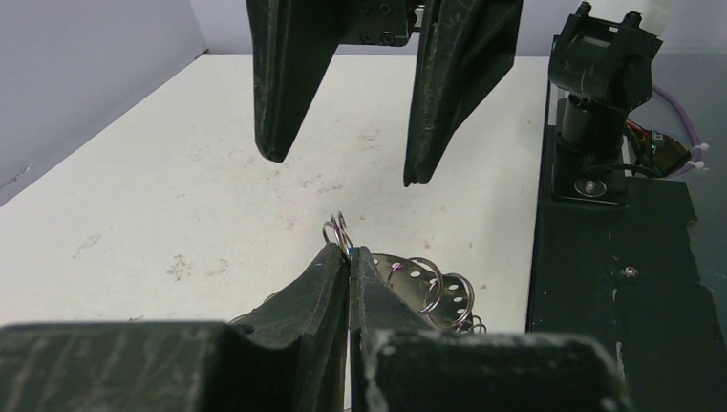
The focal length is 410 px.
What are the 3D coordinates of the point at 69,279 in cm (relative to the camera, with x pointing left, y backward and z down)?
(32.7, -45.4, 8.2)

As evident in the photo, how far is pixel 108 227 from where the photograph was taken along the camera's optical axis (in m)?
0.51

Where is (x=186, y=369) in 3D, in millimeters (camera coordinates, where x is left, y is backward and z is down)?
(13, -31, 12)

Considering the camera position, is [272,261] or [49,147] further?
[49,147]

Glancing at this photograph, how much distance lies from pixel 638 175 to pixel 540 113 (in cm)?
15.4

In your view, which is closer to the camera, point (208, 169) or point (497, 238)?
point (497, 238)

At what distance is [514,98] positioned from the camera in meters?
0.59

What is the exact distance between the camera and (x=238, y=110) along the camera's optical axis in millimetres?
689

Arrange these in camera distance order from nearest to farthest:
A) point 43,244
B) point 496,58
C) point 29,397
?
1. point 29,397
2. point 496,58
3. point 43,244

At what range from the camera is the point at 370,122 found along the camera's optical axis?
23.50 inches

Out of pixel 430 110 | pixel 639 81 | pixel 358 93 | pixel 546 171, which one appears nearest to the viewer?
pixel 430 110

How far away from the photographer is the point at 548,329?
332mm

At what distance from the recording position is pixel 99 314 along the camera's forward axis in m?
0.41

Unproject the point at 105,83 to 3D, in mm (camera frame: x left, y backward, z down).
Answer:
(474, -751, -225)

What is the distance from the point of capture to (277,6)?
140 millimetres

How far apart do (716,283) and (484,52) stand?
0.33 metres

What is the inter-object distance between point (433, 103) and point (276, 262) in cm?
33.2

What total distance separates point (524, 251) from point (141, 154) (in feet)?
1.84

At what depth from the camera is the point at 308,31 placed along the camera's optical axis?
158 millimetres

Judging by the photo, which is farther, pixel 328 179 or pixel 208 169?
pixel 208 169

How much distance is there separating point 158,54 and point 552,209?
2.663 feet

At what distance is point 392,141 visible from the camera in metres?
0.55

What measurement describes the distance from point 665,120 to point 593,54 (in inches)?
8.30
